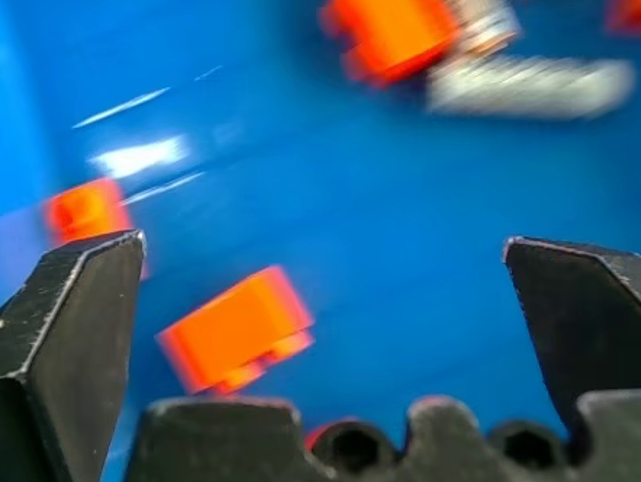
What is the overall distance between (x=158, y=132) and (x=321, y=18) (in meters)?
0.060

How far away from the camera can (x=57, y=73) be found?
0.541 feet

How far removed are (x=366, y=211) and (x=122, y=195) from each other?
70mm

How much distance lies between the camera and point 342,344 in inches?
6.20

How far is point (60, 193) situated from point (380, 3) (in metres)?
0.106

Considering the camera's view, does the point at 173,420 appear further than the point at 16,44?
No

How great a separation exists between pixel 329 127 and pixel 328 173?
0.046ft

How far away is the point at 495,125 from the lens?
170 millimetres

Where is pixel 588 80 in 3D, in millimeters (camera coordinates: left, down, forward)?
(-78, -47, 170)

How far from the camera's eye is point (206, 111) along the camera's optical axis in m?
0.166

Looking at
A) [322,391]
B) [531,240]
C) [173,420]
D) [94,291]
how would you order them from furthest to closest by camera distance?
[322,391] > [531,240] > [94,291] > [173,420]

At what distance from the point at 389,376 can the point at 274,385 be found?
3.1cm

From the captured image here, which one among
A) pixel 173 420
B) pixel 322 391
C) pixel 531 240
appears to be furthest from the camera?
pixel 322 391

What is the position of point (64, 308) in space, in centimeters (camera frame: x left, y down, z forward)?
(3.1, 0.8, 6.7)

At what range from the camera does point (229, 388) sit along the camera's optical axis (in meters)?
0.148

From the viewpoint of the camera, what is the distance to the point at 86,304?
0.239 ft

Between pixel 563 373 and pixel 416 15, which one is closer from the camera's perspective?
pixel 563 373

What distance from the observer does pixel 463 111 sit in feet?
0.561

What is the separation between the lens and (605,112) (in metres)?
0.173

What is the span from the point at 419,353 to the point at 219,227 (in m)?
0.066

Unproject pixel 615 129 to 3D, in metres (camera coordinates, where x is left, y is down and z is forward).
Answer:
(-0.087, -0.033, 0.172)

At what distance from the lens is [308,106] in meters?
0.168
